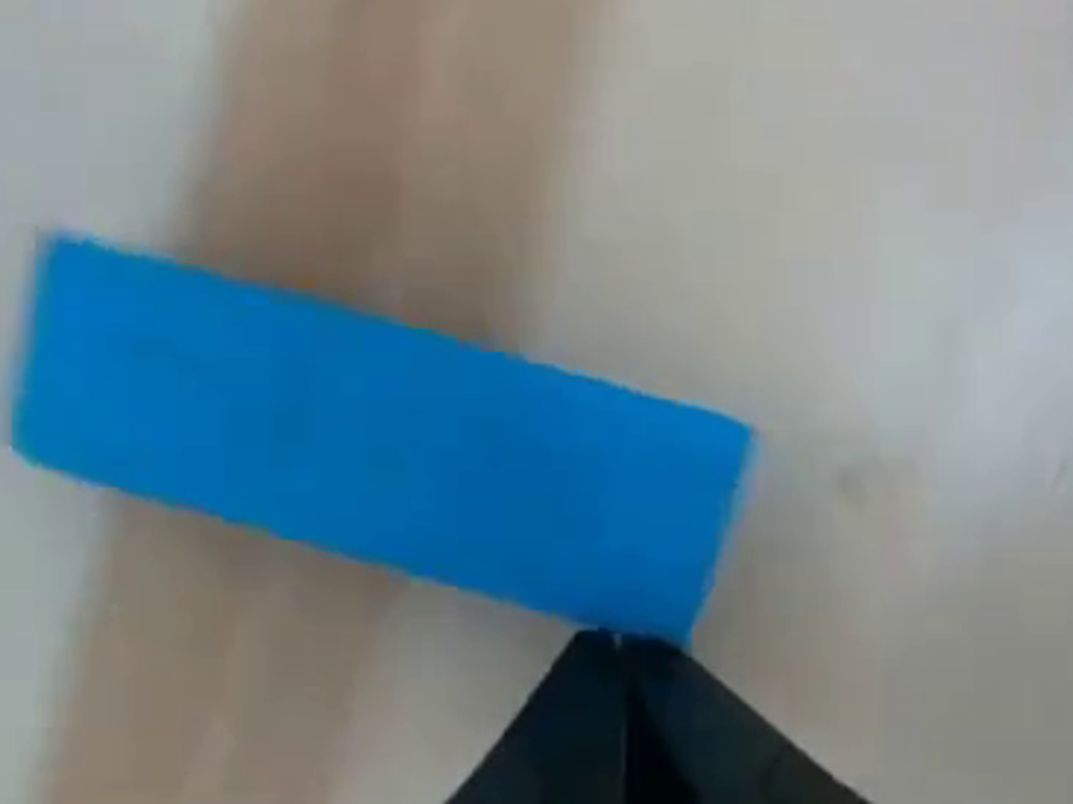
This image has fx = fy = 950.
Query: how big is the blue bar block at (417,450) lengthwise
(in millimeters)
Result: Roughly 73 millimeters.
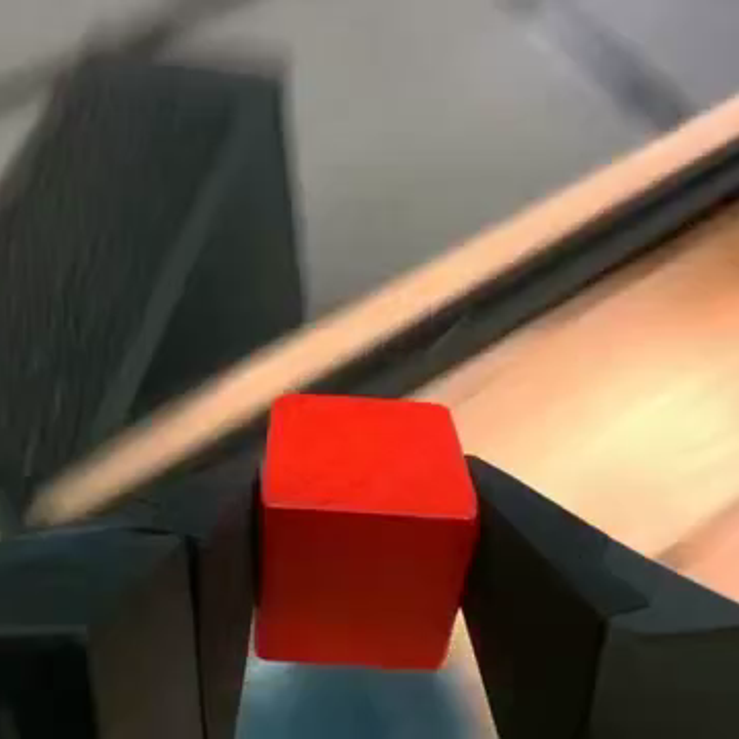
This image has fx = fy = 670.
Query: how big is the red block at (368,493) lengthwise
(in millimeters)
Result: Roughly 40 millimeters.
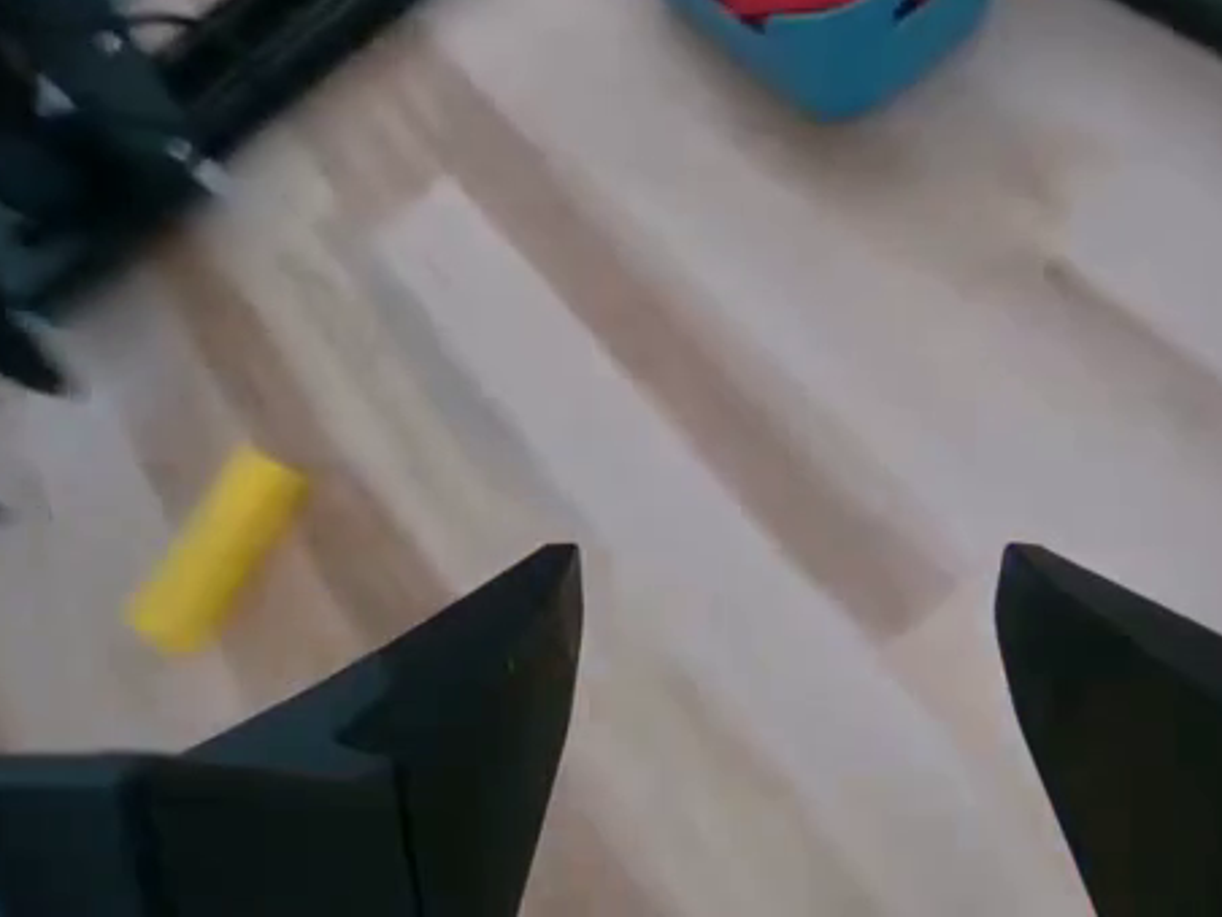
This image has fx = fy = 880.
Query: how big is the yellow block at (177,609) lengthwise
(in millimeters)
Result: Roughly 76 millimeters.
